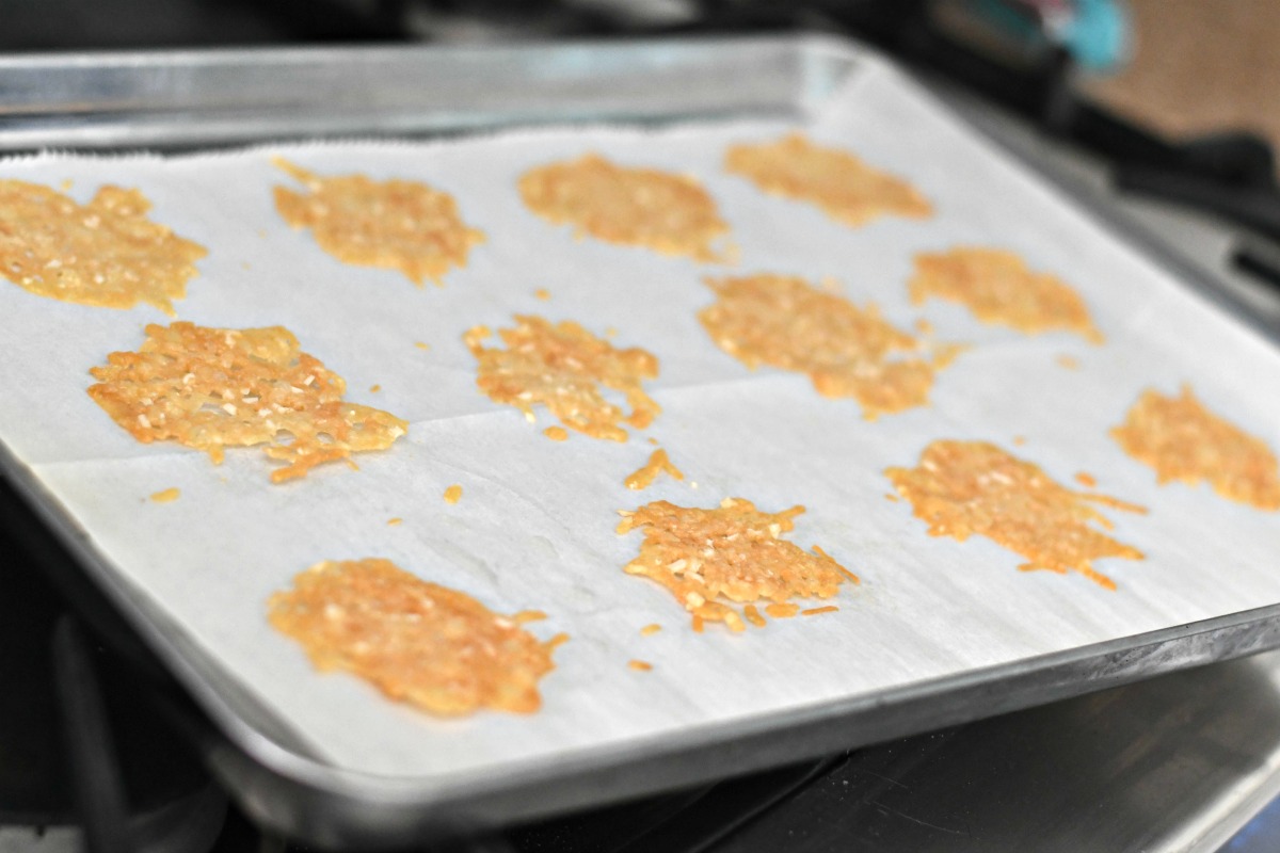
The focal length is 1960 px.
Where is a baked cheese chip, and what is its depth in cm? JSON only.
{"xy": [237, 397], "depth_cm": 49.2}
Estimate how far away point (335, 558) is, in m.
0.454
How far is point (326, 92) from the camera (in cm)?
64.5
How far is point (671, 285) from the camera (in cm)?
62.2
